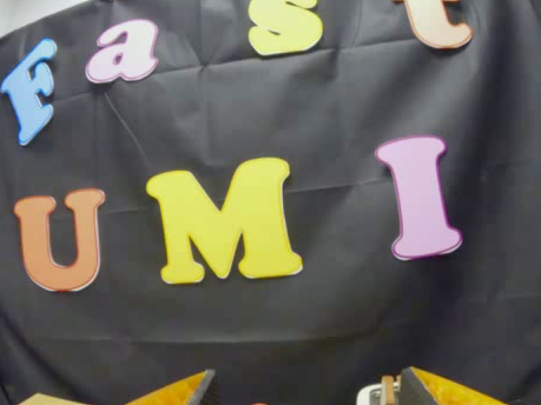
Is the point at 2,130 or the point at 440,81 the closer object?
the point at 440,81

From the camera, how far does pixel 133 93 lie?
926 mm

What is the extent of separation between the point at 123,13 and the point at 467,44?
1.018m

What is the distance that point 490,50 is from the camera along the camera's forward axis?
825 mm

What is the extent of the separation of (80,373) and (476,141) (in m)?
1.286

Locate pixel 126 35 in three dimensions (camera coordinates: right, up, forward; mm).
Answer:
(-435, 559, 958)

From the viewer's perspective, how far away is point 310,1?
917mm

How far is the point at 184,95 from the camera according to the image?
0.916 metres

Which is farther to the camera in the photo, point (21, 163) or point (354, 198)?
point (21, 163)

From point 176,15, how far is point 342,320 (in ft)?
3.408

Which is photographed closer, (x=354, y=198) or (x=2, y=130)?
(x=354, y=198)

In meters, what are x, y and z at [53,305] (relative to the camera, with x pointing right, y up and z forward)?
(-0.615, -0.321, 0.898)

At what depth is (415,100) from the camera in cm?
87.0

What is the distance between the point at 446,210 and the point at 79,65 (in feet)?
3.650

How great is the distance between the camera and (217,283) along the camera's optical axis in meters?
0.867

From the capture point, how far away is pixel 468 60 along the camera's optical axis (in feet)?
2.765

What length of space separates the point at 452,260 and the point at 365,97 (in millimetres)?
503

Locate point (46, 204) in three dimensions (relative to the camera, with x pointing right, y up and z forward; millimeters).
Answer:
(-626, -2, 923)

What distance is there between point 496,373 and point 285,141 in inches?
34.63

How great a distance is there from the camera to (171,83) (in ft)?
3.020

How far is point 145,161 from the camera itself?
2.980 feet
